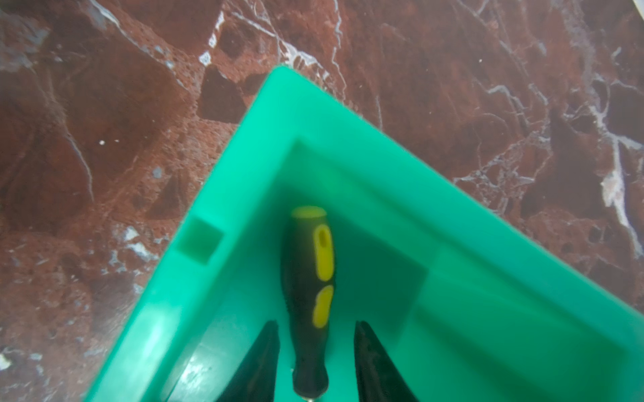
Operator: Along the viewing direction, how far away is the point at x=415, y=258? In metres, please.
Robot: Estimated at 0.131 metres.
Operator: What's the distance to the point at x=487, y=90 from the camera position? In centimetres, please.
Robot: Close to 14.2 centimetres.
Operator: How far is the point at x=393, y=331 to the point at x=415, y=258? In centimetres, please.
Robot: Best guess: 4.1 centimetres.
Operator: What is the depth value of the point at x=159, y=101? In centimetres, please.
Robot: Approximately 11.1 centimetres.
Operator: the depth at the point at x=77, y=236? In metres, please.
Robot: I'd estimate 0.105 metres.
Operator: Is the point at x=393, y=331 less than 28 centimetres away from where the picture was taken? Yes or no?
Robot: yes
